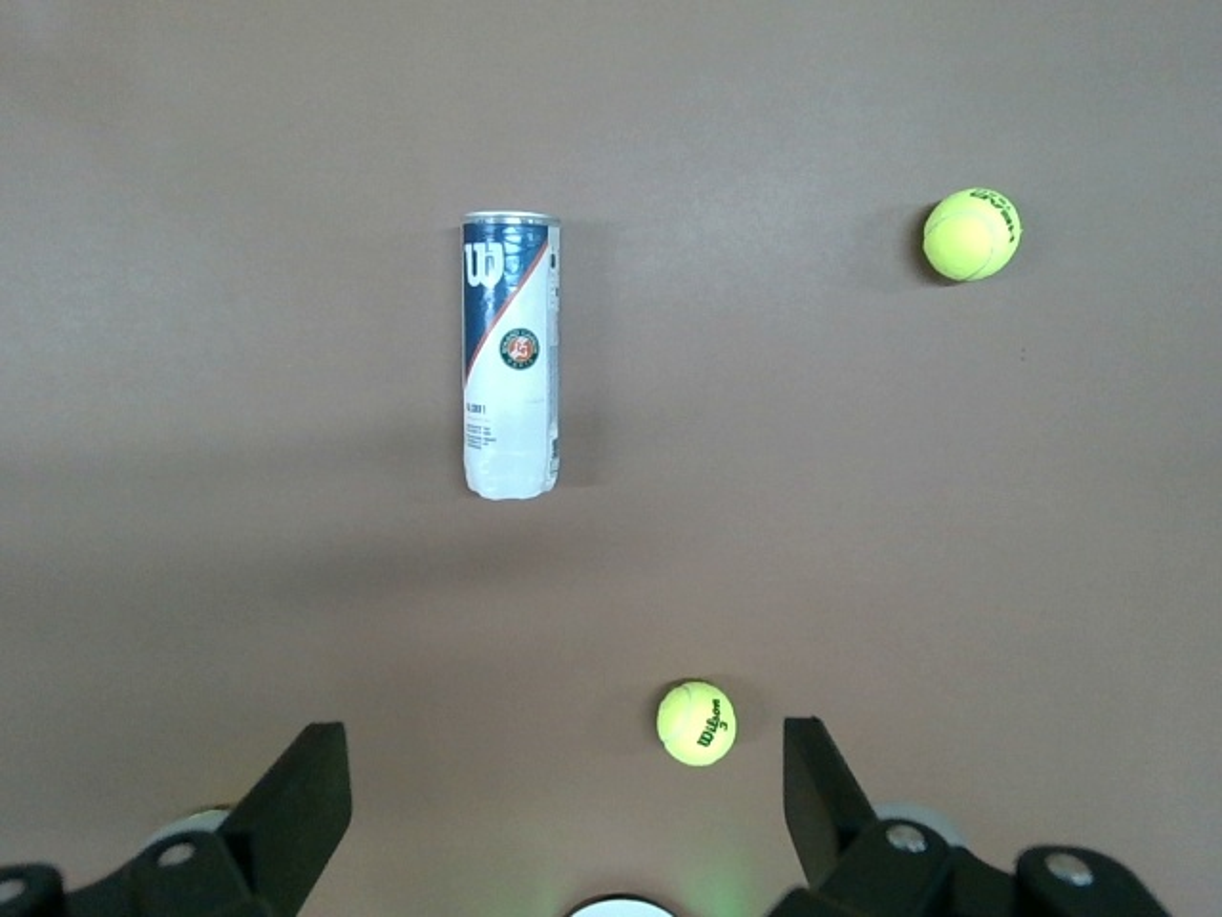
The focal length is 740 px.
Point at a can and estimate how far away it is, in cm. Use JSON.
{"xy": [510, 247], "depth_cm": 52.3}
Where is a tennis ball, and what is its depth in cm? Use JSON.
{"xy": [974, 230], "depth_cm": 53.3}
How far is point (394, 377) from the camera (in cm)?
61.4
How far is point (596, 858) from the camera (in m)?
0.707
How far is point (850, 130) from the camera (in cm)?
57.1
